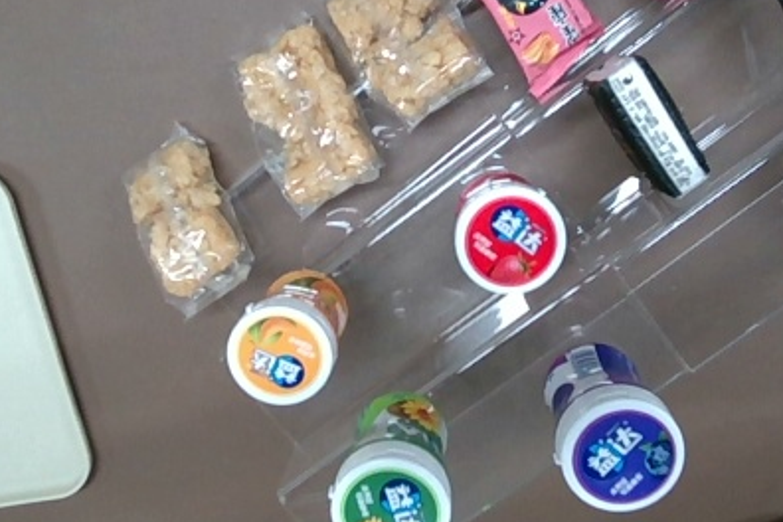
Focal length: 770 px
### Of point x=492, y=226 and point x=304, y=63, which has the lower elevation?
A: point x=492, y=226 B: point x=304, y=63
B

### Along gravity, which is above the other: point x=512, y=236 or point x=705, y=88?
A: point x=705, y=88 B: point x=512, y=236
B

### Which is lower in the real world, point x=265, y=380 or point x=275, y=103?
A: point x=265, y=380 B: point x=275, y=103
B

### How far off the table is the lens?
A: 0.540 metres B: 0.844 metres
A

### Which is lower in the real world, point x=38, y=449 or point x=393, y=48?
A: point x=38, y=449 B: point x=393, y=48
A

